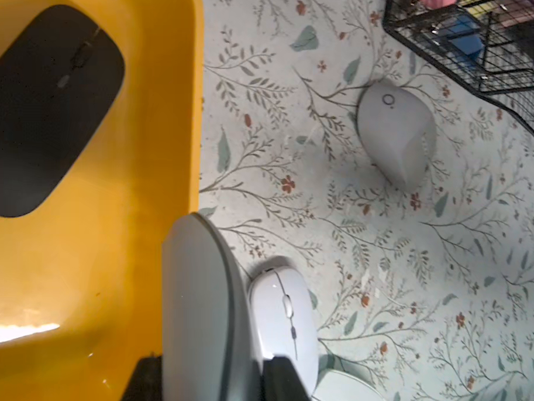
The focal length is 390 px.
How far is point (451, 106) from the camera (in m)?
0.448
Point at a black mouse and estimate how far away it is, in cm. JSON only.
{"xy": [17, 136], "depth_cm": 19.2}
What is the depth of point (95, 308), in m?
0.236
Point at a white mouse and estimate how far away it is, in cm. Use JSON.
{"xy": [395, 116], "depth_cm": 34.8}
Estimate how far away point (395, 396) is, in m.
0.396
